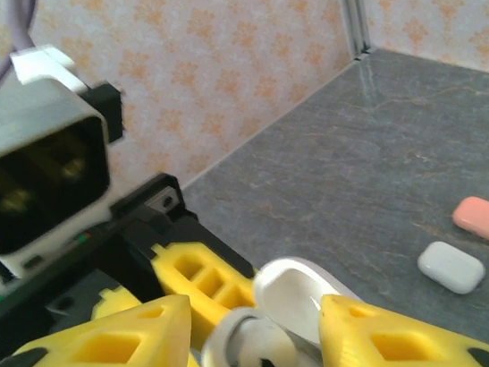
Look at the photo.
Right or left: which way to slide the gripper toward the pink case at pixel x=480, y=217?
Right.

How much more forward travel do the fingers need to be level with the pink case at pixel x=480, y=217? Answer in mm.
270 millimetres.

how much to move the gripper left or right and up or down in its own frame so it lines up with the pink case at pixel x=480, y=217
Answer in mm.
259 millimetres to the right; 141 millimetres down.

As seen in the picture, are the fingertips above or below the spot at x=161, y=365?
Above.

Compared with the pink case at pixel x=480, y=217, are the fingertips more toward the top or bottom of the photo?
Bottom.

